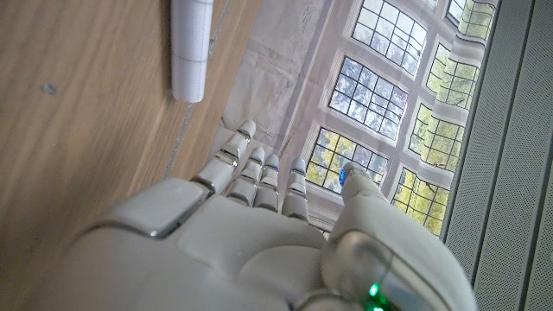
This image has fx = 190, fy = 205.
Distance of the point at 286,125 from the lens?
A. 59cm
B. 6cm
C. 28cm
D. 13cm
A
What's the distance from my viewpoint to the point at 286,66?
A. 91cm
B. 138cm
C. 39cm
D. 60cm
D
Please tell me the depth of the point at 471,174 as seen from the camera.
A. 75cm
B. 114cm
B
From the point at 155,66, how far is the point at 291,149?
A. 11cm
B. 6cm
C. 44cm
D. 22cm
C
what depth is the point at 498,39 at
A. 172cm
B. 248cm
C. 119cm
C
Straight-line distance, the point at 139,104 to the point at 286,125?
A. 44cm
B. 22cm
A
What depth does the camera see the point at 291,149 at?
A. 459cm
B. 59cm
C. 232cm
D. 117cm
B
